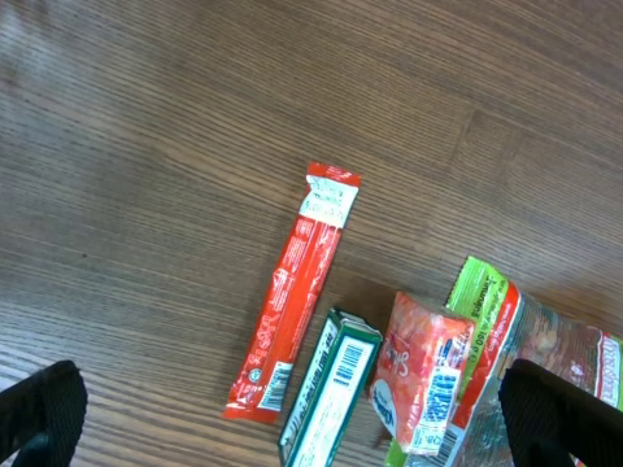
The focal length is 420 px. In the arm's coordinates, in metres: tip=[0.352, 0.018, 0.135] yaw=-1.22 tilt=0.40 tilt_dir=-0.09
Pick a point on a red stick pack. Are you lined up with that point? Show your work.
Red stick pack: pixel (299, 276)
Where the gripper would land: (247, 268)
Error right in the image ~ 0.027 m
Error up in the image ~ -0.004 m
Image right, in the arm's axes = (cos(yaw), sin(yaw)) = (cos(-1.22), sin(-1.22)) = (0.344, -0.939)
Image up, in the arm's axes = (-sin(yaw), cos(yaw)) = (0.939, 0.344)
Move = error right * image right + error up * image up = 0.027 * (0.344, -0.939) + (-0.004) * (0.939, 0.344) = (0.006, -0.027) m
Target = tip + move = (0.352, 0.018) + (0.006, -0.027) = (0.358, -0.009) m
Length of the move = sqrt(0.006**2 + (-0.027)**2) = 0.028 m
Lined up (within 0.02 m)? 0.028 >= 0.02, so no
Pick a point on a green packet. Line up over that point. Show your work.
Green packet: pixel (344, 354)
Where the gripper would land: (247, 268)
Error right in the image ~ 0.048 m
Error up in the image ~ -0.042 m
Image right, in the arm's axes = (cos(yaw), sin(yaw)) = (cos(-1.22), sin(-1.22)) = (0.344, -0.939)
Image up, in the arm's axes = (-sin(yaw), cos(yaw)) = (0.939, 0.344)
Move = error right * image right + error up * image up = 0.048 * (0.344, -0.939) + (-0.042) * (0.939, 0.344) = (-0.023, -0.060) m
Target = tip + move = (0.352, 0.018) + (-0.023, -0.060) = (0.329, -0.042) m
Length of the move = sqrt((-0.023)**2 + (-0.060)**2) = 0.064 m
Lined up before the move (within 0.02 m)? 0.064 >= 0.02, so no
